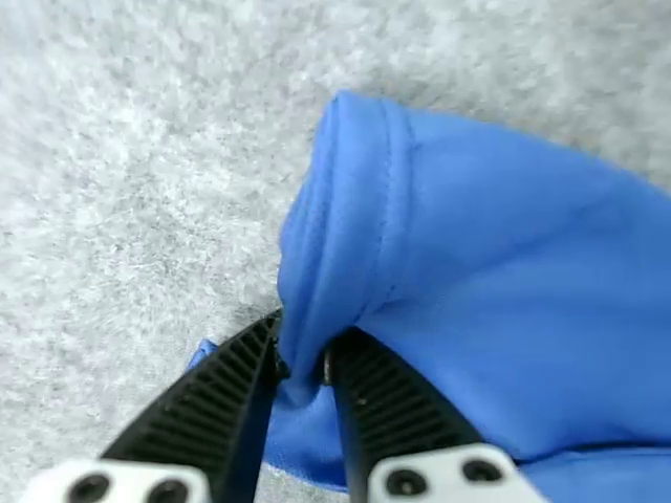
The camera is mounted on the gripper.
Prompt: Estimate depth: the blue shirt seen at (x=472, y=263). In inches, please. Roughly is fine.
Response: around 5 inches

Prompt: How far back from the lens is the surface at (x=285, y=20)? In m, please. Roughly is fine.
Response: around 0.12 metres

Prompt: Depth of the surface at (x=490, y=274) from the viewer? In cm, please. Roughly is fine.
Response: around 12 centimetres

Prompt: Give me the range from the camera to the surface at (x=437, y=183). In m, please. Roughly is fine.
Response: around 0.12 metres

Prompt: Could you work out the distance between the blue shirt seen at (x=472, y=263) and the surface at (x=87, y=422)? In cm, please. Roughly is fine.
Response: around 15 centimetres

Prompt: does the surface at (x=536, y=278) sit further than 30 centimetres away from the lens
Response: no

